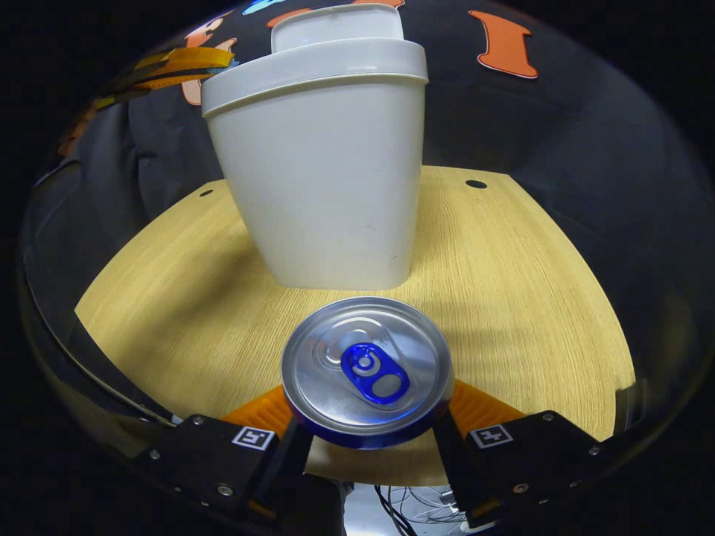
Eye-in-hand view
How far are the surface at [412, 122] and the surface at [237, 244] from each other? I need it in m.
It's about 0.355 metres.
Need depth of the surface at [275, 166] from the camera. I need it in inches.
I'd say 6.9 inches.
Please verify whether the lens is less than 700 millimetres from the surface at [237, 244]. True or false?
True.
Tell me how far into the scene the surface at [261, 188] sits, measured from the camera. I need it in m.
Close to 0.194 metres.
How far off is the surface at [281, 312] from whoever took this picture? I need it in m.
Looks like 0.264 metres.
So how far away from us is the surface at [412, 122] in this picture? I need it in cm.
The depth is 14.8 centimetres.
